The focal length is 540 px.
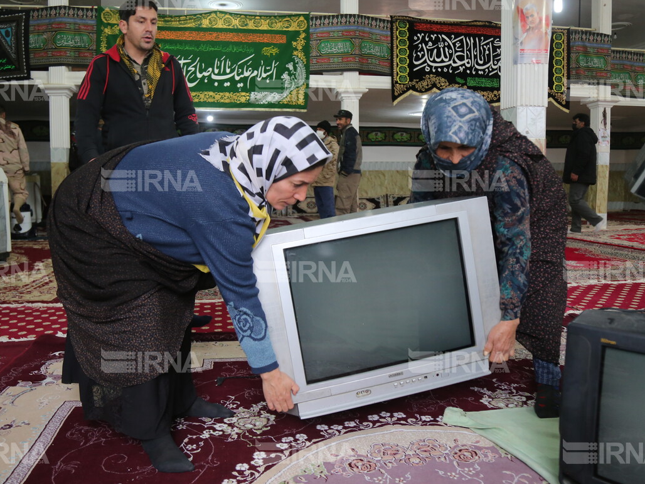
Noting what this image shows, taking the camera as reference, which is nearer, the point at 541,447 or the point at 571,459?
the point at 571,459

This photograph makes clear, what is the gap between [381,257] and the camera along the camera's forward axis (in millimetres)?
1556

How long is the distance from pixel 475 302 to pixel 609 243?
16.4ft

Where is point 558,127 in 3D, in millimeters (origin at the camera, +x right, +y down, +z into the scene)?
(6004, -2910, 14095)

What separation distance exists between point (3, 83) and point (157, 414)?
342 inches

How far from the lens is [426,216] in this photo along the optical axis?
5.15 feet

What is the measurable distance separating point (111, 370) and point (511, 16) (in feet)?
16.0

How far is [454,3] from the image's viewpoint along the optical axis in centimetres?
969

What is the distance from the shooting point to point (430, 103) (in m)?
1.64

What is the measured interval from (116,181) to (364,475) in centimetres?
95

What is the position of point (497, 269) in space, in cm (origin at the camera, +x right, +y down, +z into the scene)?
(54, 9, 171)

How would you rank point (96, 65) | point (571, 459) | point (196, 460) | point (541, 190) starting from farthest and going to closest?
1. point (96, 65)
2. point (541, 190)
3. point (196, 460)
4. point (571, 459)

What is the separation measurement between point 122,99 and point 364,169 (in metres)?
11.3

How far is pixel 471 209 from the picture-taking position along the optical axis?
1.63 m

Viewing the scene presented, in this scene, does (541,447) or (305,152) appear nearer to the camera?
(305,152)

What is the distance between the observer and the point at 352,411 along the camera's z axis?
1.72 metres

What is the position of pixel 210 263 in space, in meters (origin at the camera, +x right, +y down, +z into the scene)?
(-0.26, 0.05, 1.26)

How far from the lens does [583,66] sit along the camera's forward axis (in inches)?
332

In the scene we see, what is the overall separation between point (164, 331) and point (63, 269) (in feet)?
1.02

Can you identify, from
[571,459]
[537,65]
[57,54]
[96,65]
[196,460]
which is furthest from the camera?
[57,54]

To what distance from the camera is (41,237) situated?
728cm

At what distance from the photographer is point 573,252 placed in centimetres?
538

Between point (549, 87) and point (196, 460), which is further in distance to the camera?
point (549, 87)
